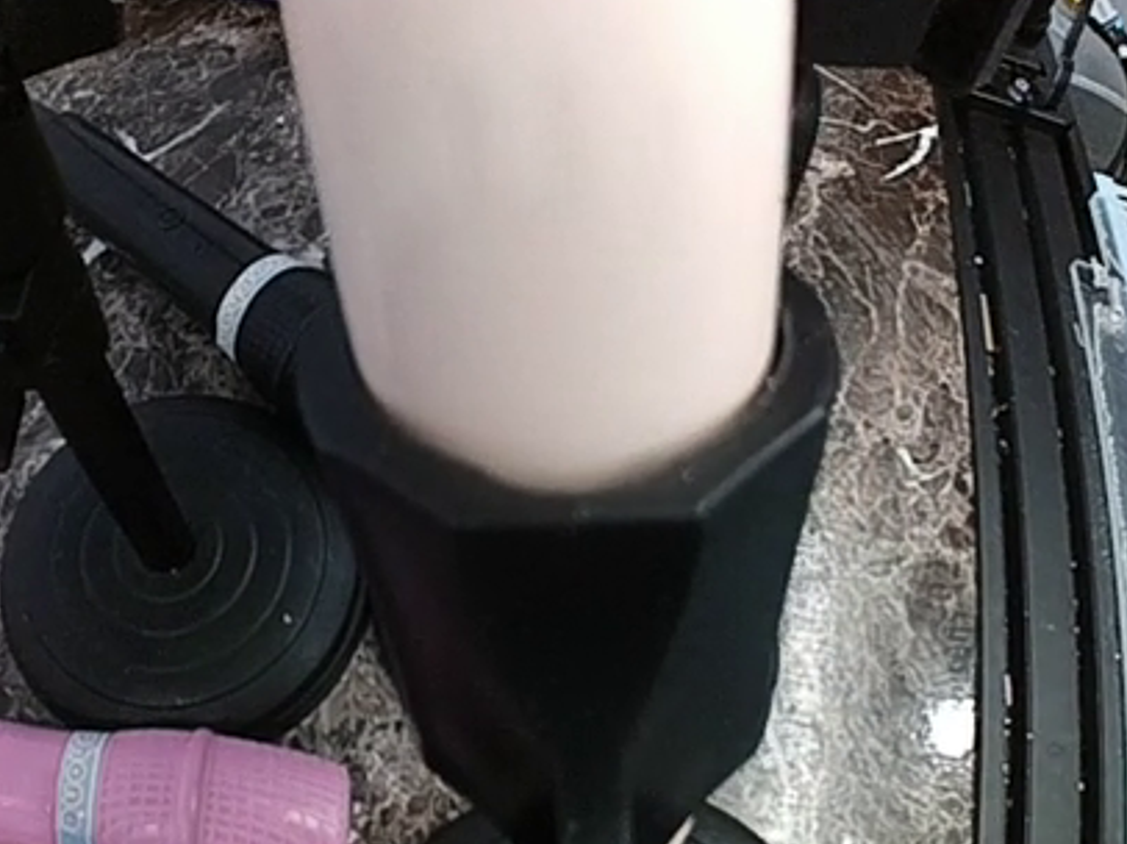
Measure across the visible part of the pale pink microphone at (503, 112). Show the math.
True size: about 2.7 cm
Edge pixels: (303, 112), (789, 112)
Apparent size = 789 - 303 = 486 px
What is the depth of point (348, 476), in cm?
6.0
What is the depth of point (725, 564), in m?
0.057
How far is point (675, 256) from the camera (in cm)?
5.0
